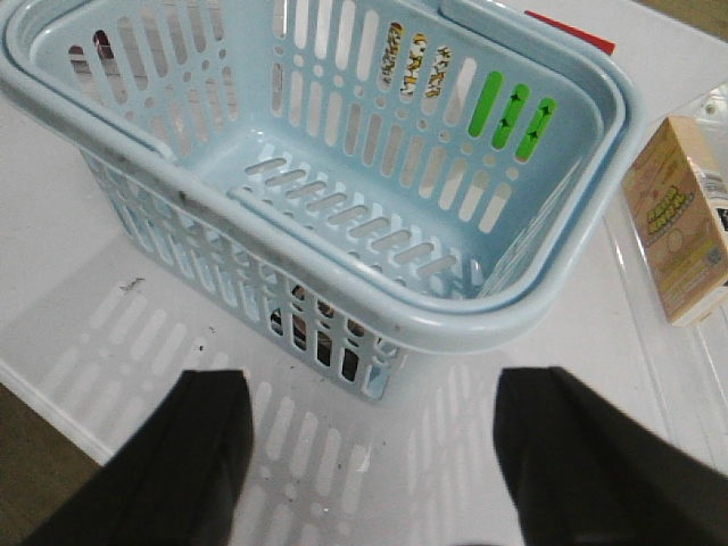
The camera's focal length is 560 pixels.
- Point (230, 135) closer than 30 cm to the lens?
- no
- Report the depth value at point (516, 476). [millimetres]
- 97 mm
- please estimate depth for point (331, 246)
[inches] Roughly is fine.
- 9 in
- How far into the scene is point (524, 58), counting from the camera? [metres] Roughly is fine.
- 0.35 m
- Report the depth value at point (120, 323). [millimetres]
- 400 mm
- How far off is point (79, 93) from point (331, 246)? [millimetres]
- 144 mm
